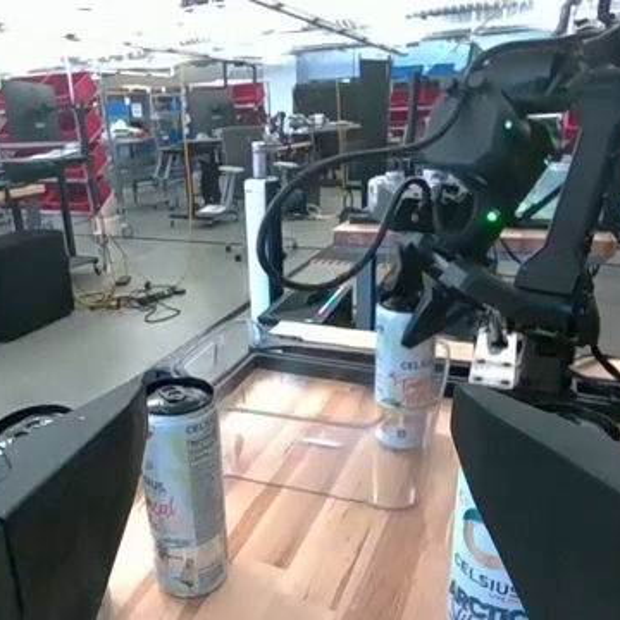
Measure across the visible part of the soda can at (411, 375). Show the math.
Real span ≈ 5.2 cm
Edge pixels: (376, 375), (434, 375)
Span in pixels = 434 - 376 = 58 px
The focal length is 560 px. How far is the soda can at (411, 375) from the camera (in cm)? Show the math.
Depth = focal length * real span / span in pixels = 560 * 5.2 / 58 = 50.2 cm
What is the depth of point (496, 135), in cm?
40.5
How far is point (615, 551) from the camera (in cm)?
6.5
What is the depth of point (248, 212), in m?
2.646
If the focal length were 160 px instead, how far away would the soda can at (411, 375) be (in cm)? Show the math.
Depth = focal length * real span / span in pixels = 160 * 5.2 / 58 = 14.3 cm
